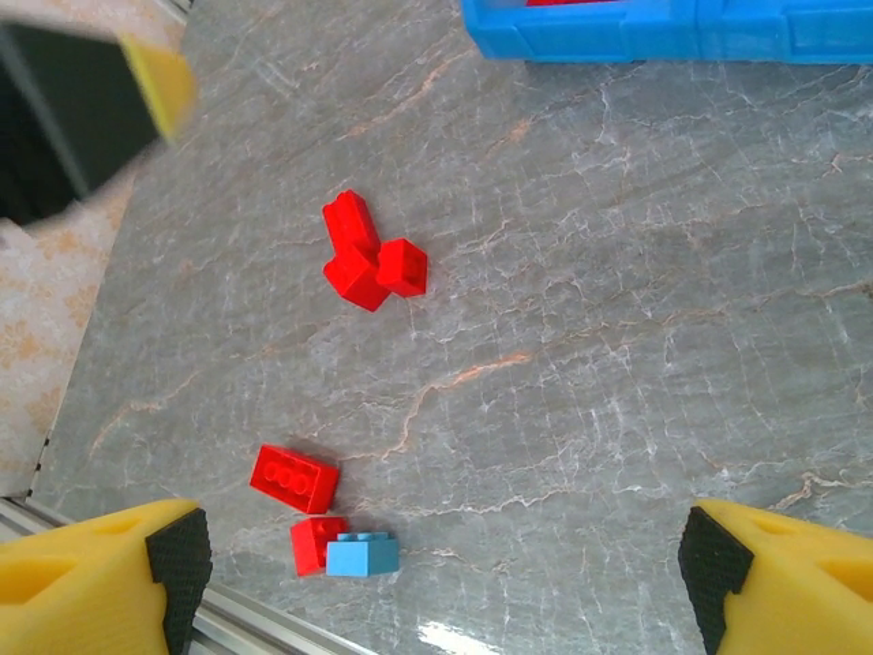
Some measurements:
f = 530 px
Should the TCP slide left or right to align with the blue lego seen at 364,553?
left
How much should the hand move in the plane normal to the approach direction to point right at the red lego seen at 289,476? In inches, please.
left by 4.3 in, then down by 7.5 in
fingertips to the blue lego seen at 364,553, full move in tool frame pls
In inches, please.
left by 1.8 in, then down by 7.4 in, then forward by 6.1 in
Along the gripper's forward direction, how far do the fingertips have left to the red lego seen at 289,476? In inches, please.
8.7 in
